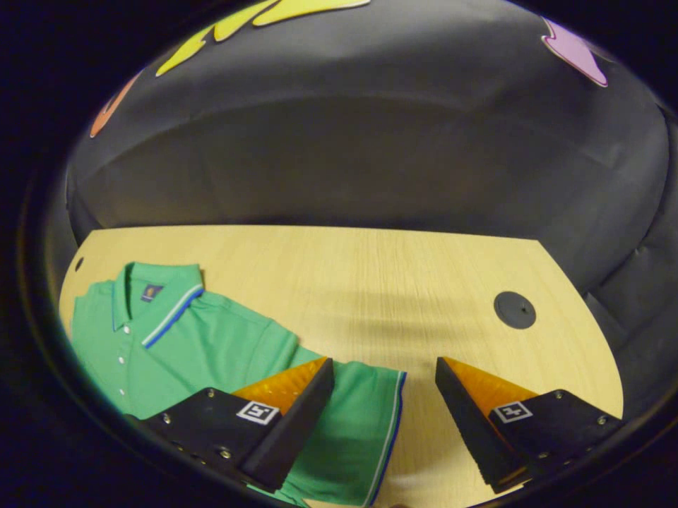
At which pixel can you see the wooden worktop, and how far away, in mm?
(383, 274), 220 mm

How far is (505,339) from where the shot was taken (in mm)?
146

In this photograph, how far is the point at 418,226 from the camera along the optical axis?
295 millimetres

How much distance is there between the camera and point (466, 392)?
7.8 centimetres

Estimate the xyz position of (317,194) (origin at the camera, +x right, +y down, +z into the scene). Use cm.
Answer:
(-2.8, -8.3, 27.0)

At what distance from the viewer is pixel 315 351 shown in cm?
15.8

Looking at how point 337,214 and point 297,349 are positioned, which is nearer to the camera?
point 297,349

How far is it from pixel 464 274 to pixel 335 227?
0.555 ft

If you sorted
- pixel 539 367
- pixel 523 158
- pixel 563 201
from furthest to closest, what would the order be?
pixel 563 201 > pixel 523 158 > pixel 539 367

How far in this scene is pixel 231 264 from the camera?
23.7 centimetres

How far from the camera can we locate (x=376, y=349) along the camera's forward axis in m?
0.16

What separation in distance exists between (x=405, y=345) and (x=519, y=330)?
0.12m

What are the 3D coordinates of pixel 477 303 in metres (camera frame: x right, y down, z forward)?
(0.131, 0.054, 0.183)

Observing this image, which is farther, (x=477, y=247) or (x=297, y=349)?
(x=477, y=247)

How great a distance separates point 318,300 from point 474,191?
23.9 cm

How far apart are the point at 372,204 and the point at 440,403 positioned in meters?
0.25

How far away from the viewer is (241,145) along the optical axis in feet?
0.72

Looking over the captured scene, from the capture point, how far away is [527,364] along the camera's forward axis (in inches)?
4.72
